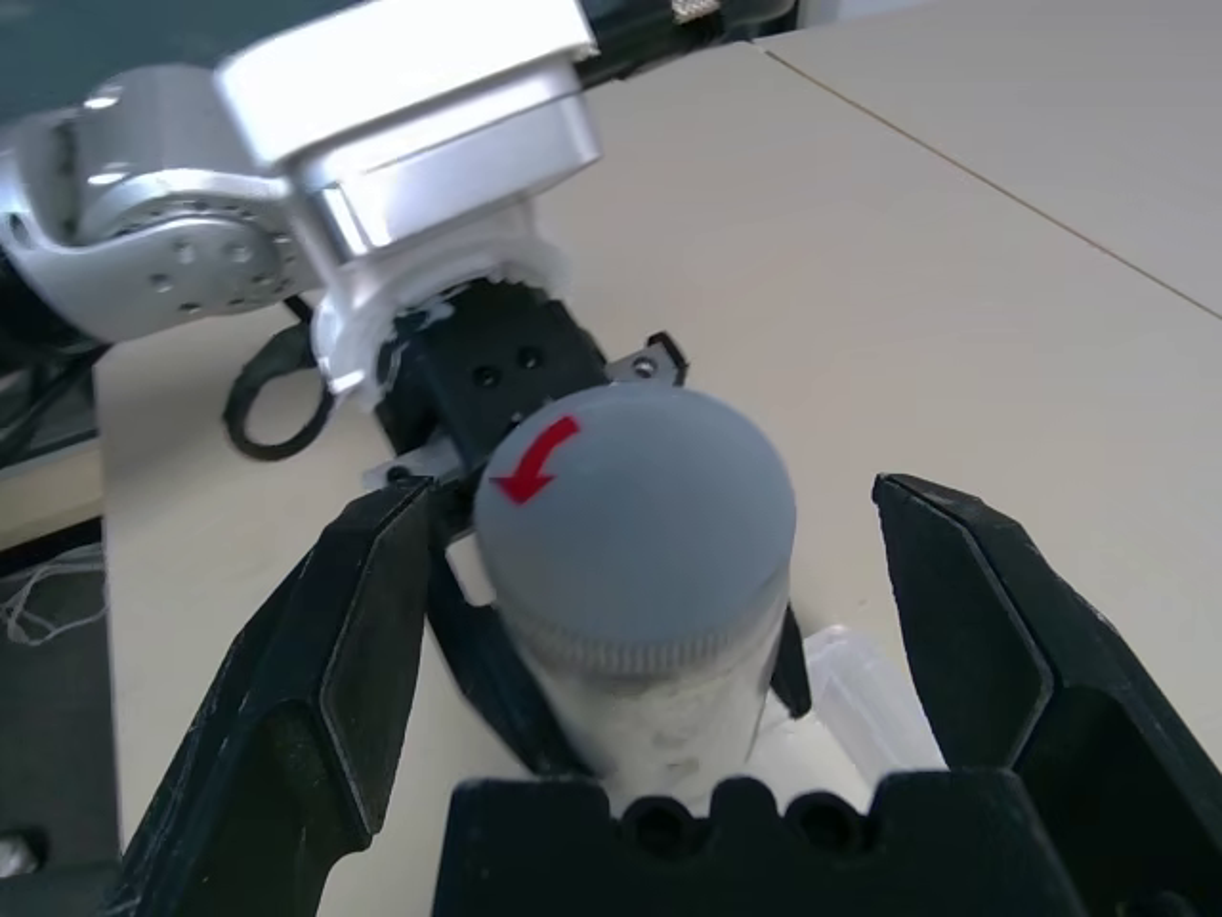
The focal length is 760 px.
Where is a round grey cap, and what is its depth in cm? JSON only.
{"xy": [638, 516], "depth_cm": 11.7}
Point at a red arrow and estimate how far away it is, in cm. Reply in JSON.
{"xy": [527, 478], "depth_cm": 12.5}
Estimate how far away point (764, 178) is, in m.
0.590
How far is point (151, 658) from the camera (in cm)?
31.0
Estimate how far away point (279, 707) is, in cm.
7.5
